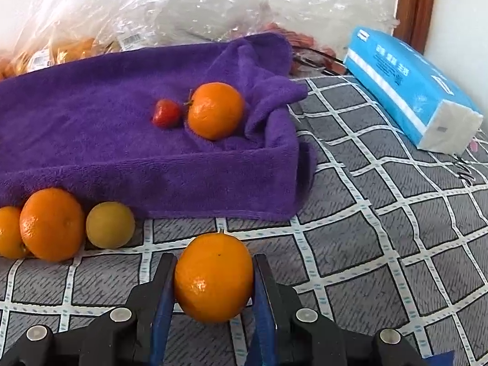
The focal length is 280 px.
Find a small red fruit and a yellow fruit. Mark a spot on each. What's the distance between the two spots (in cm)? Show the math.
Small red fruit: pixel (168, 113), depth ≈ 20.7 cm
Yellow fruit: pixel (111, 221), depth ≈ 13.9 cm
Offset in the image plane ≈ 7.7 cm
Depth offset = 20.7 - 13.9 = 6.8 cm
Total distance = √(offset in the image plane² + depth offset²) = √(7.7² + 6.8²) = 10.3 cm
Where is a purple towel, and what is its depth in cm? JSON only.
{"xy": [75, 128], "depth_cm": 22.7}
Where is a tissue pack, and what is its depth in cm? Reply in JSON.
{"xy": [427, 105], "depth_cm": 17.2}
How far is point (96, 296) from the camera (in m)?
0.125
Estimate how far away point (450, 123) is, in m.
0.172
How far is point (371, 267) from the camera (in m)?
0.122
